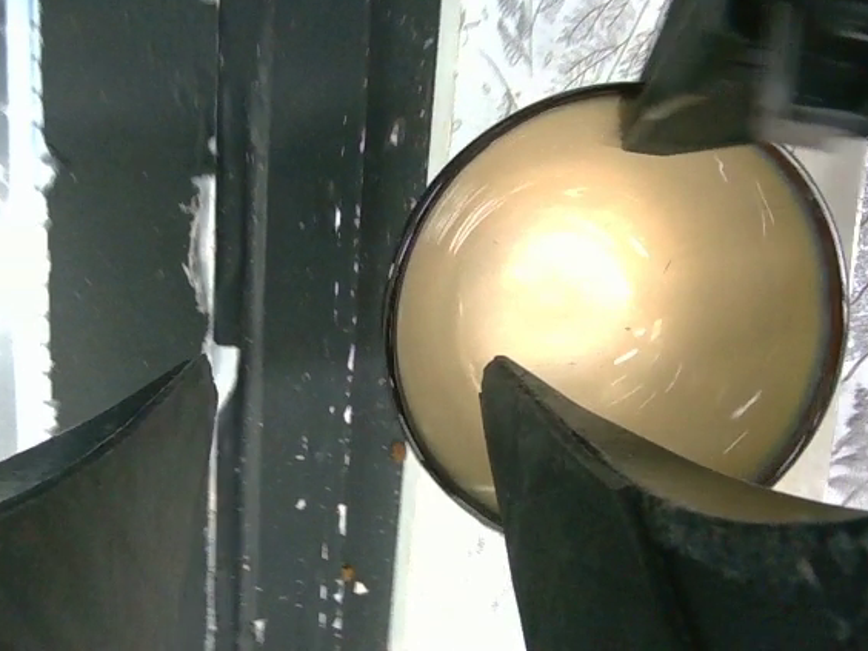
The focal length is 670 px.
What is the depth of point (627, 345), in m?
0.209
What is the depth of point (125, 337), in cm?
24.5
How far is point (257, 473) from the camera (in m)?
0.275
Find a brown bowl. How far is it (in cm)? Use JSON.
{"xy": [622, 267], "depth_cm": 20.5}
